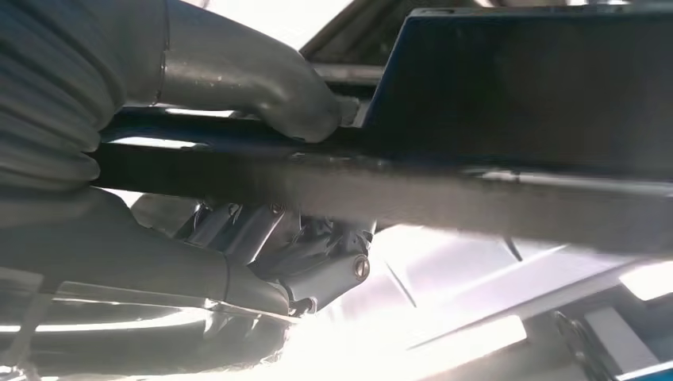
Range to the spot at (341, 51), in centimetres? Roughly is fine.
~64 cm
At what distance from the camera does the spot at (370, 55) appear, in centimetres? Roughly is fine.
~65 cm
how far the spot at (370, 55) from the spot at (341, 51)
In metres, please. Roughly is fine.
~0.06 m
